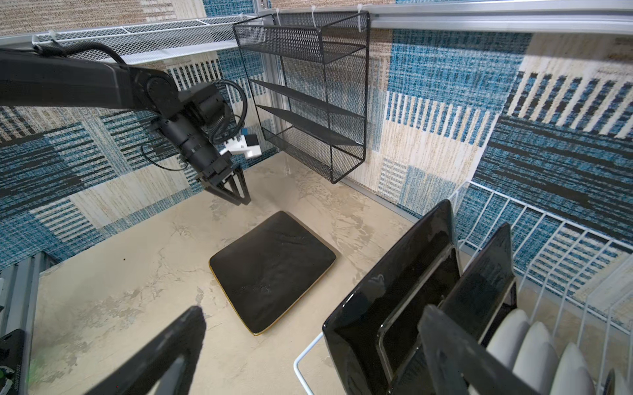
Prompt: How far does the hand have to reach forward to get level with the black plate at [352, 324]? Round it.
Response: Around 0.06 m.

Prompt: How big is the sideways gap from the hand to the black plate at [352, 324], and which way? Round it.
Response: Right: 0.03 m.

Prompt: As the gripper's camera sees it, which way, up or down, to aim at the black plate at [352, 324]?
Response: Down.

